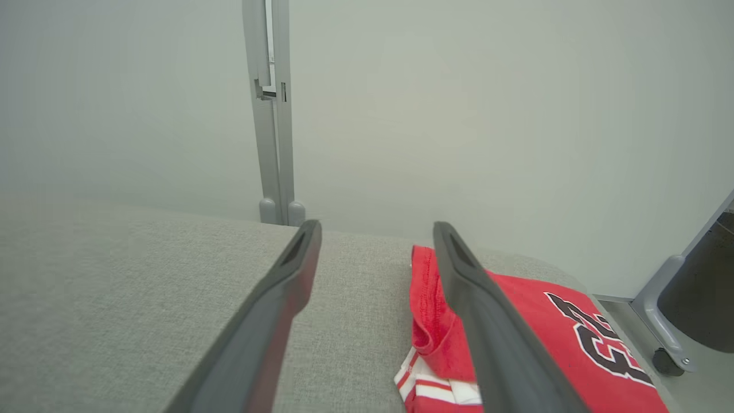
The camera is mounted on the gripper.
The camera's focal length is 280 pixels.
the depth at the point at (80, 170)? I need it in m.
0.681 m
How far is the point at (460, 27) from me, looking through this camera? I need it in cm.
48.3 cm
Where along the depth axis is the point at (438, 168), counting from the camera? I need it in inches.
24.1 in
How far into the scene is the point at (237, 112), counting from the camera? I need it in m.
0.584 m
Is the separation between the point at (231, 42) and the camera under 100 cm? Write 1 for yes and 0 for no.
1
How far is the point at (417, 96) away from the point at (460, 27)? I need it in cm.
13.1 cm
